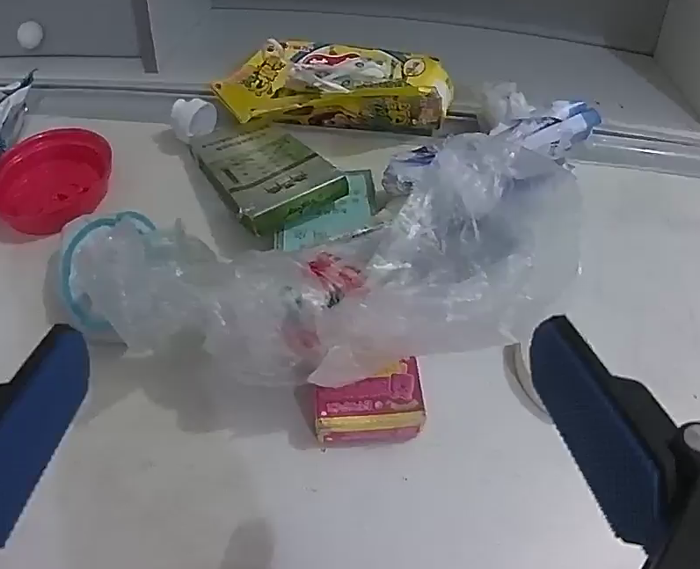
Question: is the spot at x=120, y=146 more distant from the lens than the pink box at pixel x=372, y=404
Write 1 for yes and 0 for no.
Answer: 1

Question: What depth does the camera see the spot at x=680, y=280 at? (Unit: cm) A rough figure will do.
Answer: 28 cm

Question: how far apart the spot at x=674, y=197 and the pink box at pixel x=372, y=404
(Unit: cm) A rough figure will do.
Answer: 26 cm

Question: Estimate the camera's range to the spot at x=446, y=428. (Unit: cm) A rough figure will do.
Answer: 22 cm

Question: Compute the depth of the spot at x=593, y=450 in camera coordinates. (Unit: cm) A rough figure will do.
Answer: 9 cm

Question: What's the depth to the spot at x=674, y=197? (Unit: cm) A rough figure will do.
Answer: 32 cm

